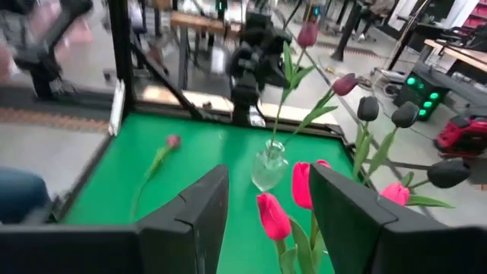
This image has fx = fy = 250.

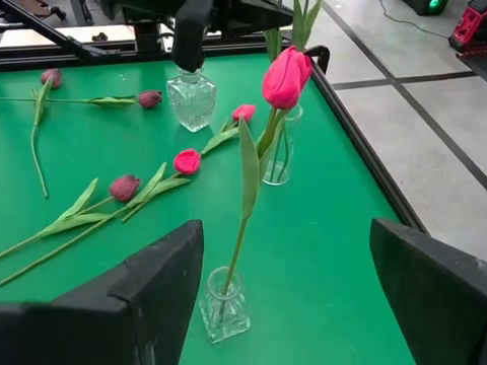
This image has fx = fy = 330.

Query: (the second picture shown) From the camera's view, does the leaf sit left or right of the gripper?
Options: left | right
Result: left
